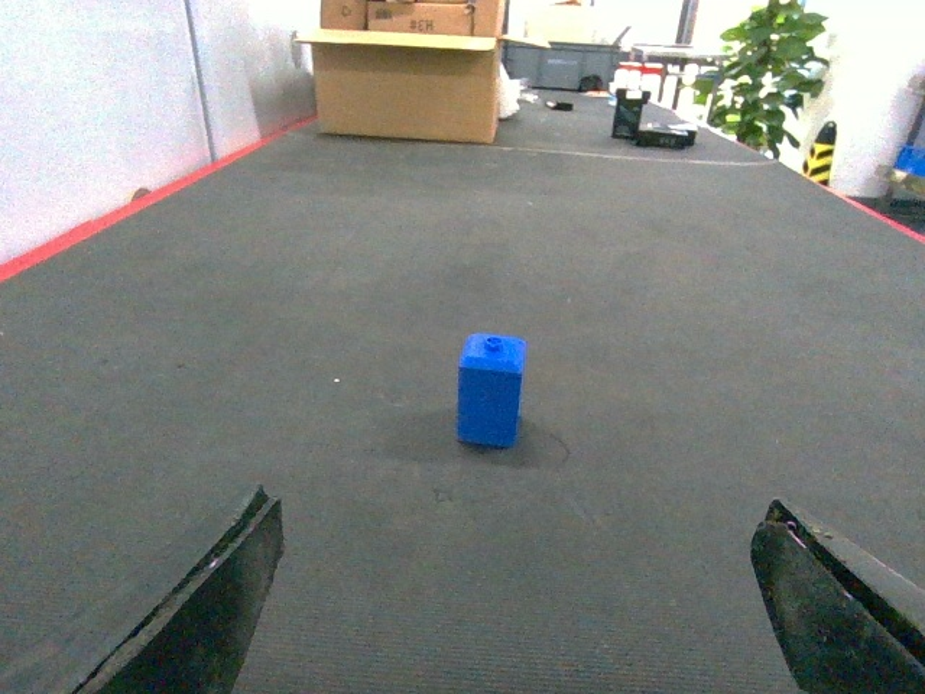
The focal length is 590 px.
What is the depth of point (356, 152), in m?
1.343
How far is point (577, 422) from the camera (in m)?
0.471
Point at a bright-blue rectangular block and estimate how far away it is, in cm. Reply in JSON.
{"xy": [492, 392], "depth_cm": 41.3}
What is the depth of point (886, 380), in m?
0.551
